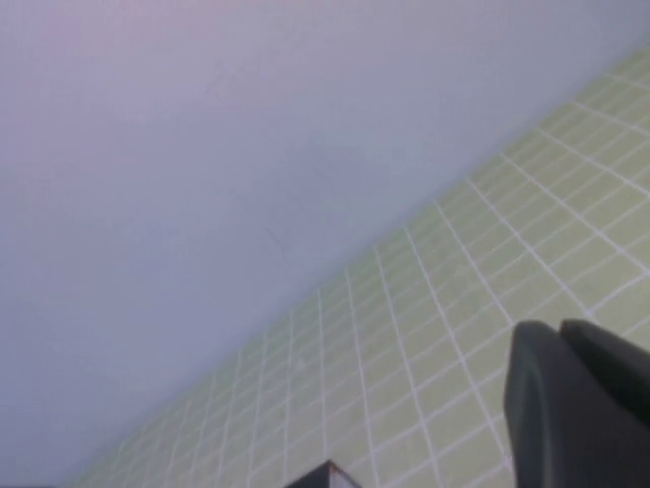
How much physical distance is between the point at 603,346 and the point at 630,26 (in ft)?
2.218

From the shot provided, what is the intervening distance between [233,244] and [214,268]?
0.042 m

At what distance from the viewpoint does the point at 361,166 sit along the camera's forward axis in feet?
2.362

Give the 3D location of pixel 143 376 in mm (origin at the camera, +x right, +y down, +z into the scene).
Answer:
(-244, 163, 842)

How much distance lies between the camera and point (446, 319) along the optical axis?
522 millimetres

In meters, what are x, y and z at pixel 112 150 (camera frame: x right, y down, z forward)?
(-0.233, -0.118, 0.687)

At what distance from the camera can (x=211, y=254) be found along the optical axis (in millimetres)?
763

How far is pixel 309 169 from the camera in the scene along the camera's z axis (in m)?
0.718

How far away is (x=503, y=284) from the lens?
0.505 m

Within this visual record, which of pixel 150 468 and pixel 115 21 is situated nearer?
pixel 115 21

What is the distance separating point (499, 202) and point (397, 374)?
21.4 cm

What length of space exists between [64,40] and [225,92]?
0.165 metres

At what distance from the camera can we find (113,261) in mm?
759

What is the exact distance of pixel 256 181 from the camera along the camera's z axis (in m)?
0.721

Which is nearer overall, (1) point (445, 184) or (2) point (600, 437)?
(2) point (600, 437)

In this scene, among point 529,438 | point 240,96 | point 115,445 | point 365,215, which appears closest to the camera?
point 529,438

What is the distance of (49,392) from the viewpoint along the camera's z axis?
0.849 meters

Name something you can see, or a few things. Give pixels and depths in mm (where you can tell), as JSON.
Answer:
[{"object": "case", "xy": [327, 476]}, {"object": "pale wall", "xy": [203, 151], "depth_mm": 698}]
